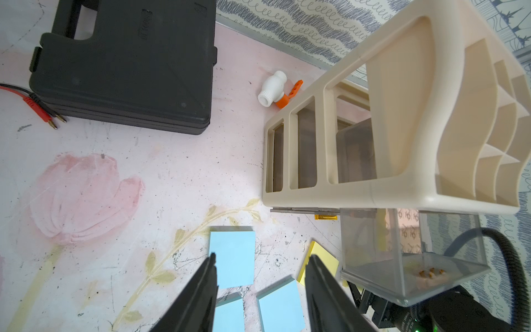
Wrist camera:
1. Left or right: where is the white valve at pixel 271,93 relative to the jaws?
Right.
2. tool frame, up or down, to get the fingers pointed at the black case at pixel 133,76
Up.
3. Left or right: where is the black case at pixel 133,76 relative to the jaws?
Left.
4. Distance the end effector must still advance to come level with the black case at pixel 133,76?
Approximately 188 mm.
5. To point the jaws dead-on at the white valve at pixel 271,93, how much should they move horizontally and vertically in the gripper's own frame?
Right by 20 mm, up by 33 mm.
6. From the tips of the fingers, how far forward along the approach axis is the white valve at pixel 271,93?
Roughly 325 mm.
